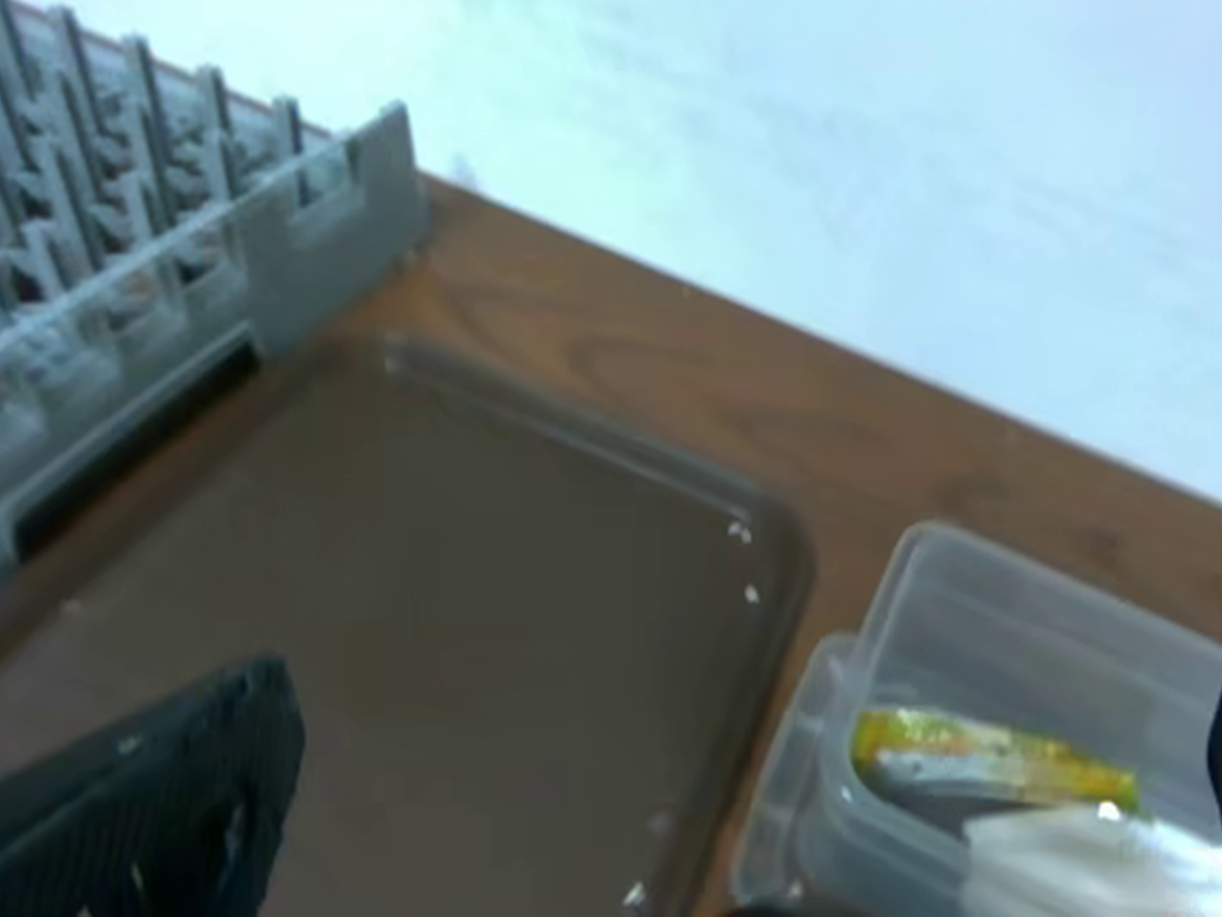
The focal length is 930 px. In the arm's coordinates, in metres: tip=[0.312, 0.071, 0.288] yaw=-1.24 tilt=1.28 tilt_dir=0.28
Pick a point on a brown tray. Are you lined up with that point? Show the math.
Brown tray: pixel (518, 584)
Where the gripper would land if lowered vertically: below the picture
Offset right in the picture ≈ -0.057 m
Offset up in the picture ≈ 0.226 m
Picture right, in the arm's axes = (cos(yaw), sin(yaw)) = (cos(-1.24), sin(-1.24)) = (0.325, -0.946)
Picture up, in the arm's axes = (-sin(yaw), cos(yaw)) = (0.946, 0.325)
Move = offset right * picture right + offset up * picture up = -0.057 * (0.325, -0.946) + 0.226 * (0.946, 0.325) = (0.195, 0.127) m
Goal = tip + move = (0.312, 0.071) + (0.195, 0.127) = (0.507, 0.198) m
Distance to move = sqrt(0.195^2 + 0.127^2) = 0.233 m
Lined up (within 0.02 m)? 0.233 >= 0.02, so no
